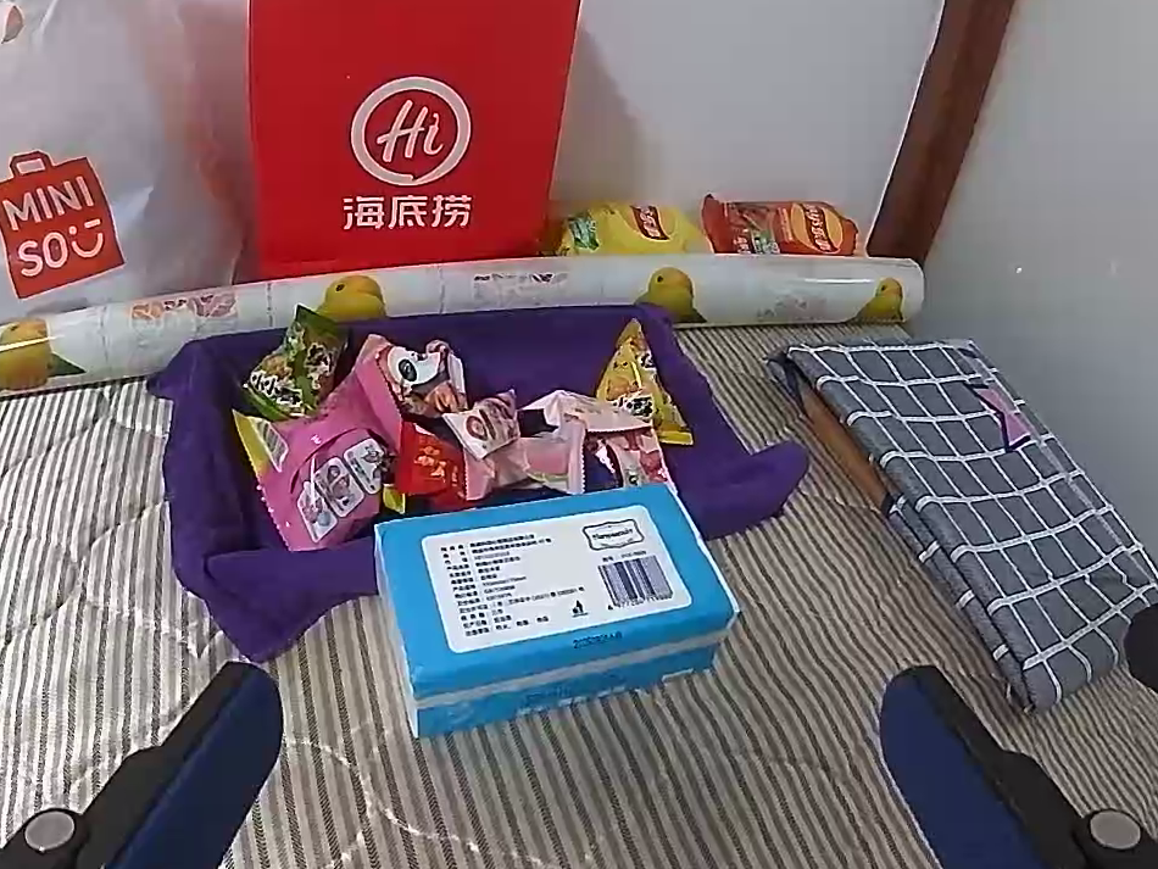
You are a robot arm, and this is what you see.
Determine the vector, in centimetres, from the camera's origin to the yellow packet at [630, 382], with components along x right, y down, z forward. 3.3, -5.2, 48.8
